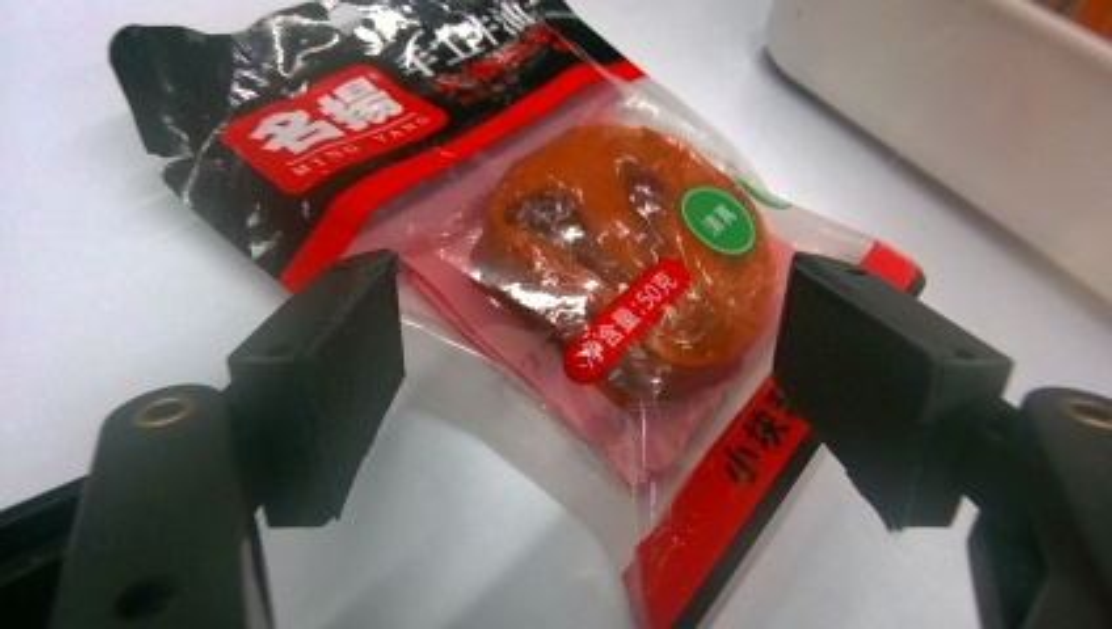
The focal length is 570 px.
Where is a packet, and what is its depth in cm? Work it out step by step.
Position in the image: (447, 132)
Edges: (229, 34), (802, 463)
Size in the image = sqrt((802 - 229)^2 + (463 - 34)^2) = 716 px
Actual size ≈ 15.0 cm
Distance = focal length * actual size / size in the image = 570 * 15.0 / 716 = 11.9 cm
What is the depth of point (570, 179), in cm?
11.6
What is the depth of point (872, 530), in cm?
11.0
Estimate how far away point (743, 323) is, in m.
0.110
